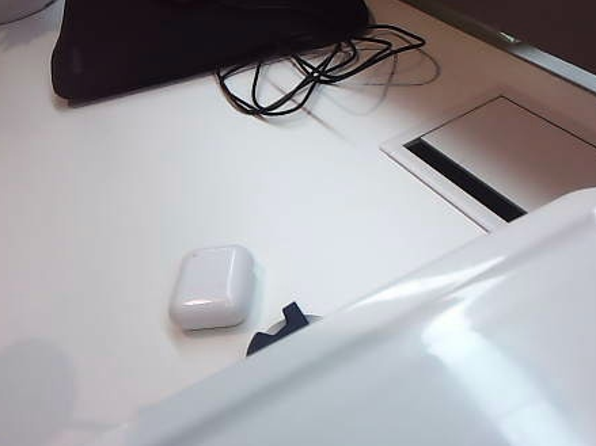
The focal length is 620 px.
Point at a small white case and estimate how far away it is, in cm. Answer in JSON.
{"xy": [212, 296], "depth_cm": 34.0}
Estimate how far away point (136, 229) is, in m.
0.42
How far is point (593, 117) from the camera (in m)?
0.44
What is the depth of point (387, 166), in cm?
43.1
